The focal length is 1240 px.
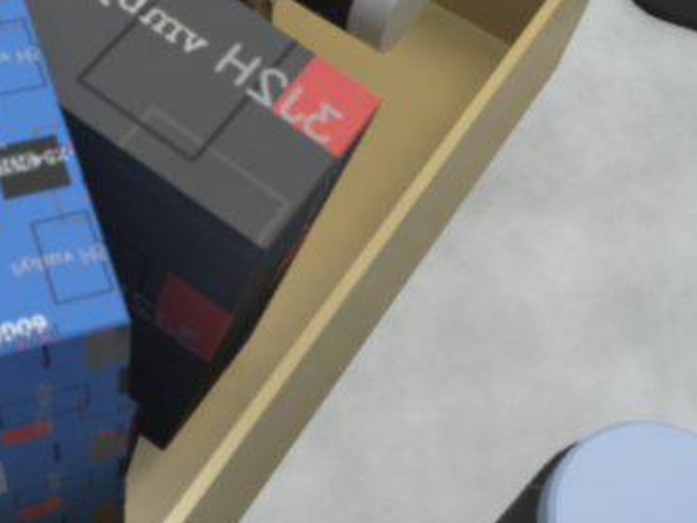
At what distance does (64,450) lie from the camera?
0.332 meters

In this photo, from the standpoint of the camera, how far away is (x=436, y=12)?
611mm

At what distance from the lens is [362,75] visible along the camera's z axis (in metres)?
0.584

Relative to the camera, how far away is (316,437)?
0.491m

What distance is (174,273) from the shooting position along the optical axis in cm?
35.4

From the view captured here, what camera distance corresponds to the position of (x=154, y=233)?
342mm

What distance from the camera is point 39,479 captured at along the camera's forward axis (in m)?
0.344

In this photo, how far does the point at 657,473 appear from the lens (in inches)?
15.06
